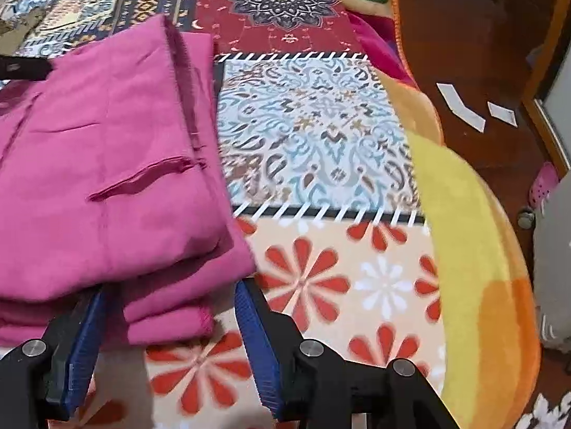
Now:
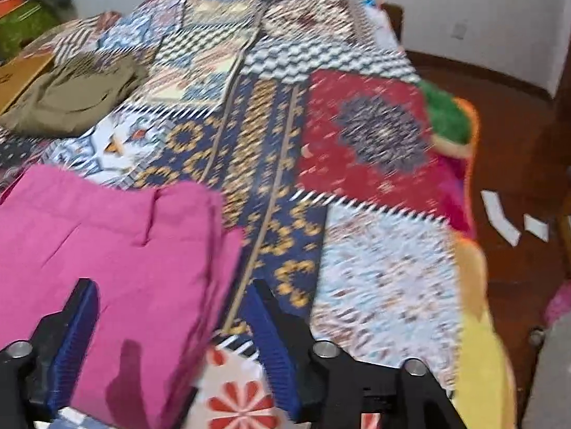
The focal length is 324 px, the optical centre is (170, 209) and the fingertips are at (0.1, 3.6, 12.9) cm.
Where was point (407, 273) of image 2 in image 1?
[321, 97]
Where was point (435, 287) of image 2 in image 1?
[362, 107]
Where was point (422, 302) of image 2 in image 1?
[346, 120]
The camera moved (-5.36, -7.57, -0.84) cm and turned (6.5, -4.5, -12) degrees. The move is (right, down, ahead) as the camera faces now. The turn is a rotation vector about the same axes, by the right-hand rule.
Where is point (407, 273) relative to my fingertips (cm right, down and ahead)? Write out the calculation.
In image 1: (321, 97)
Lens distortion: too large to triangulate
Depth: about 19.1 cm
Right of the camera: about 17.7 cm
Down from the camera: about 4.8 cm
From the fingertips = (right, down, depth) - fingertips = (17.7, 4.8, 19.1) - (0.1, 3.6, 12.9) = (17.6, 1.2, 6.2) cm
Between the fingers? no
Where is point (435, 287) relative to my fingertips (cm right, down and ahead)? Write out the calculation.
In image 1: (362, 107)
Lens distortion: too large to triangulate
Depth: about 17.6 cm
Right of the camera: about 19.9 cm
Down from the camera: about 5.9 cm
From the fingertips = (right, down, depth) - fingertips = (19.9, 5.9, 17.6) - (0.1, 3.6, 12.9) = (19.8, 2.3, 4.7) cm
Between the fingers? no
